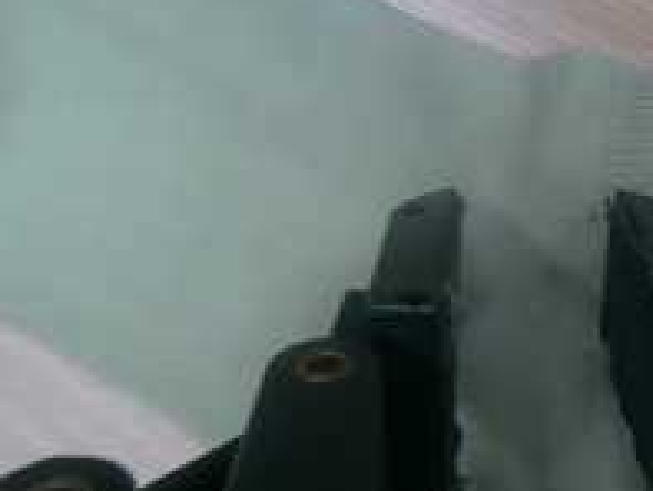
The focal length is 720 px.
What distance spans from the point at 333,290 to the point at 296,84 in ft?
0.10

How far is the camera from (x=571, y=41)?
0.387 ft

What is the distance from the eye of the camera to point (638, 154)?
3.64 inches

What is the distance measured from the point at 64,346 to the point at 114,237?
2.7 centimetres

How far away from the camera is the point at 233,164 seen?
104 mm

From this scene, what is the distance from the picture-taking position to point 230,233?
0.10 m

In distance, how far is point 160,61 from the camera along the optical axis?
10.8 centimetres

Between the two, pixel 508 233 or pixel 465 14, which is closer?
pixel 508 233

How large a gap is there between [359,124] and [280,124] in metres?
0.01

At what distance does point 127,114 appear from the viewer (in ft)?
0.35

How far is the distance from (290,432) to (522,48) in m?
0.08

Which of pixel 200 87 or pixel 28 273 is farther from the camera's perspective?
pixel 28 273

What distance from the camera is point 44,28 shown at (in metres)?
0.11

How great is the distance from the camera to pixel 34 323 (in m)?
0.12

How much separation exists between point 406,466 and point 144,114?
0.201 feet

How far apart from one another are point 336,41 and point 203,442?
0.06 meters

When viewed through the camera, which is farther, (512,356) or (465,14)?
(465,14)

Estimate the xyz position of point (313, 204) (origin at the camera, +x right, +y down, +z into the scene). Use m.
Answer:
(-0.001, -0.006, 0.101)

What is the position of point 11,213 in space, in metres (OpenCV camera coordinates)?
(-0.043, -0.005, 0.109)

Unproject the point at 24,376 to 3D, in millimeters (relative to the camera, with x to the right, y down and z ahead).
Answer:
(-46, 20, 123)

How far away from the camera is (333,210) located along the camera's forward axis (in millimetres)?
100
